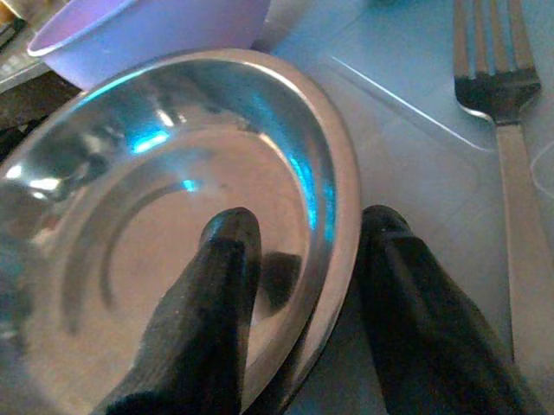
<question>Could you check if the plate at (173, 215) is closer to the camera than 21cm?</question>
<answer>Yep.</answer>
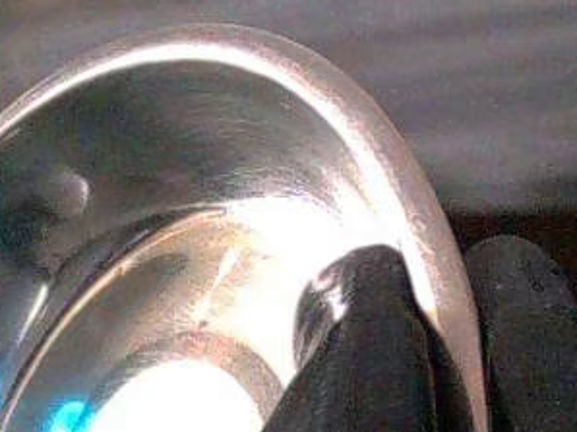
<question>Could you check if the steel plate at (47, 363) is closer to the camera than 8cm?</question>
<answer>Nope.</answer>
